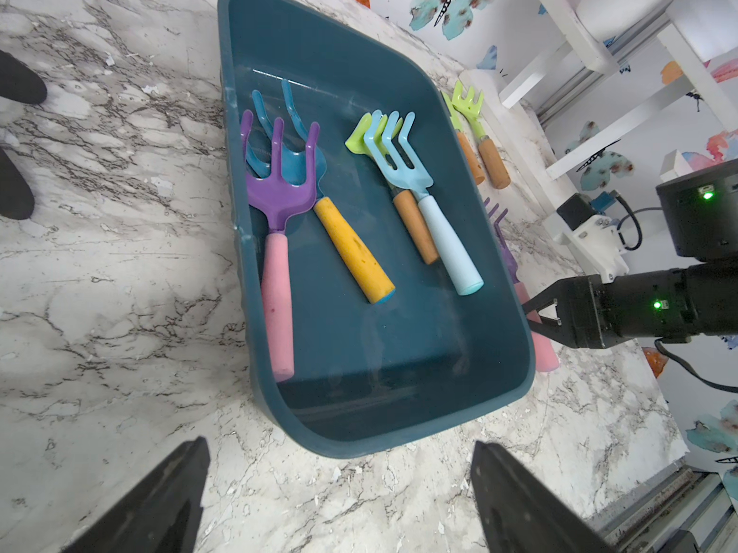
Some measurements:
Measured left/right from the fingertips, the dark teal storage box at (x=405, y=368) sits 6.0cm right.
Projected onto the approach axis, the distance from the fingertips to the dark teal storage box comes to 15.8cm.
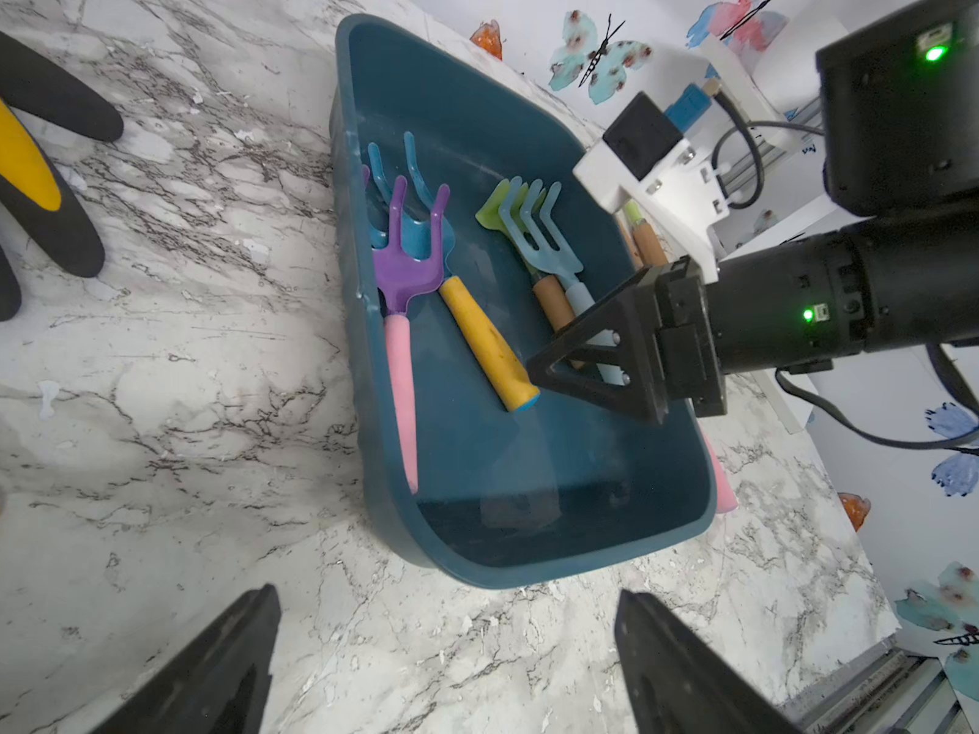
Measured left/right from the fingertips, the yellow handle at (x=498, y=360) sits 3.7cm right.
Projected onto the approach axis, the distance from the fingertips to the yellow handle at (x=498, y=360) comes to 19.3cm.
